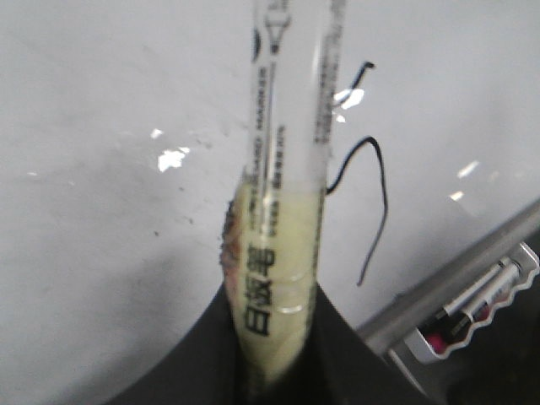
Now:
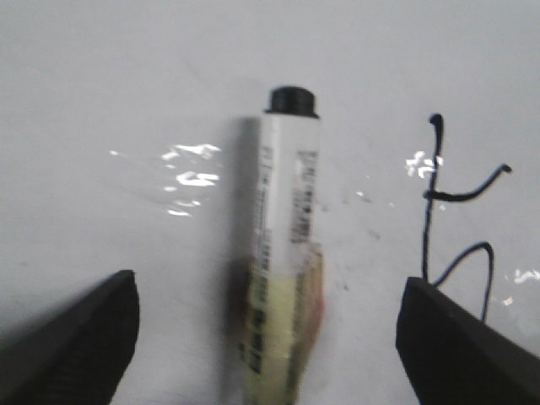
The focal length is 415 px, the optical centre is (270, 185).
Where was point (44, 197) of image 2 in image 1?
out of view
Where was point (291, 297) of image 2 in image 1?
moved
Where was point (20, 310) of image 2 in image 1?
out of view
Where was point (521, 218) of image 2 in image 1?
[395, 110]
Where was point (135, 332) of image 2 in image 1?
on the gripper
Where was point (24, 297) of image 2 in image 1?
out of view
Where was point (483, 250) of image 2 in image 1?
[370, 146]
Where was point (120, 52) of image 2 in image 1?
out of view
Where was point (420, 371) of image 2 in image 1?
on the gripper
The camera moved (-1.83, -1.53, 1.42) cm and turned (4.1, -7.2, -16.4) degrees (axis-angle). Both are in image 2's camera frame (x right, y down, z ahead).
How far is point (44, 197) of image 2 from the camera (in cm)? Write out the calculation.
Same point in image 1: out of view, so can't triangulate
Estimated depth ≈ 11.1 cm
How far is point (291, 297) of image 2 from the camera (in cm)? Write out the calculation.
Same point in image 1: it moved, so can't triangulate
Estimated depth ≈ 11.8 cm
